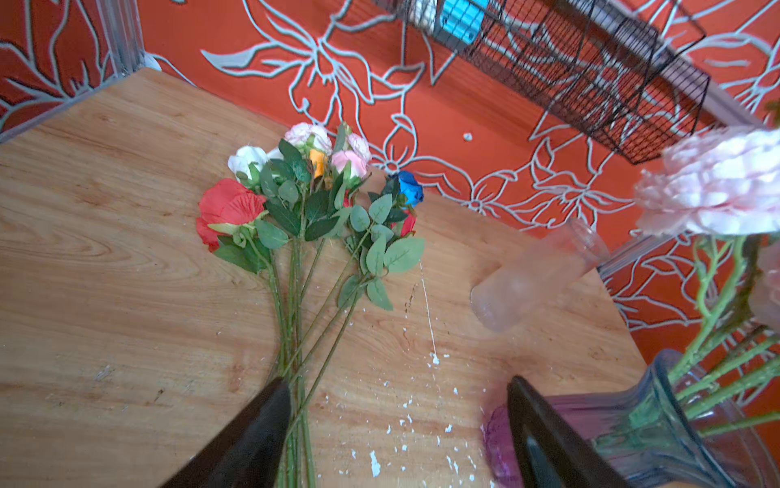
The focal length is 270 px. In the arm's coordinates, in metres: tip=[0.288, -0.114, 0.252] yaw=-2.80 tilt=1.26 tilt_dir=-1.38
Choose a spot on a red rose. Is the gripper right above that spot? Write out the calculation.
Red rose: at (228, 204)
Where the gripper would land: (280, 470)
Error right in the image ≈ -0.131 m
Error up in the image ≈ 0.226 m
Image right, in the arm's axes = (cos(yaw), sin(yaw)) = (cos(-2.80), sin(-2.80)) = (-0.942, -0.335)
Image up, in the arm's axes = (-sin(yaw), cos(yaw)) = (0.335, -0.942)
Move = error right · image right + error up · image up = -0.131 · (-0.942, -0.335) + 0.226 · (0.335, -0.942) = (0.199, -0.169) m
Goal = tip + move = (0.288, -0.114) + (0.199, -0.169) = (0.487, -0.283) m
Length of the move = √(0.199² + (-0.169)²) = 0.261 m
Lined up (within 0.02 m)? 0.261 ≥ 0.02, so no
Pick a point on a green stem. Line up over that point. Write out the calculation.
Green stem: at (721, 428)
Where the gripper would land: (280, 470)
Error right in the image ≈ 0.312 m
Error up in the image ≈ 0.017 m
Image right, in the arm's axes = (cos(yaw), sin(yaw)) = (cos(-2.80), sin(-2.80)) = (-0.942, -0.335)
Image up, in the arm's axes = (-sin(yaw), cos(yaw)) = (0.335, -0.942)
Move = error right · image right + error up · image up = 0.312 · (-0.942, -0.335) + 0.017 · (0.335, -0.942) = (-0.288, -0.121) m
Goal = tip + move = (0.288, -0.114) + (-0.288, -0.121) = (0.000, -0.235) m
Length of the move = √((-0.288)² + (-0.121)²) = 0.312 m
Lined up already (within 0.02 m)? 0.312 ≥ 0.02, so no
